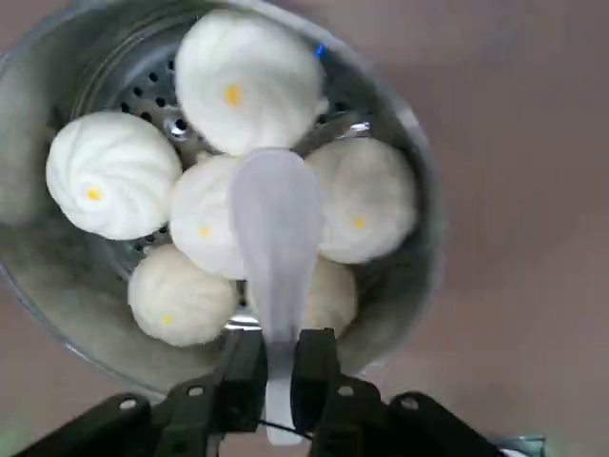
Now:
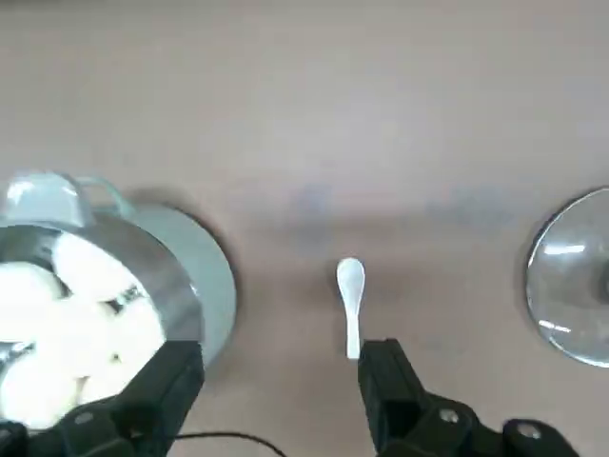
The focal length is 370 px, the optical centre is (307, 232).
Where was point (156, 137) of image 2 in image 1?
out of view
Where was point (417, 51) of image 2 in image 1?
out of view
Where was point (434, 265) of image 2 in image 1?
out of view
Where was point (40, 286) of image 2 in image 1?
[152, 147]
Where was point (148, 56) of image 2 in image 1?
out of view
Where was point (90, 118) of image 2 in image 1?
out of view
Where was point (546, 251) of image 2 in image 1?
out of view
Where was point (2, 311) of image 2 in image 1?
[111, 194]
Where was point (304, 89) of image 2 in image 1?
out of view
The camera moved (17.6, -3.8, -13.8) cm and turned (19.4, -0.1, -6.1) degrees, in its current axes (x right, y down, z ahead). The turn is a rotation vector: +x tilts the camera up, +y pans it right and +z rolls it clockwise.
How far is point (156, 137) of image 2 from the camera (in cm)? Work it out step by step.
In image 1: out of view, so can't triangulate
Depth by eye ≈ 49.0 cm
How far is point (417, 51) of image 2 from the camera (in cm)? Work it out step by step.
In image 1: out of view, so can't triangulate
Depth by eye ≈ 45.0 cm
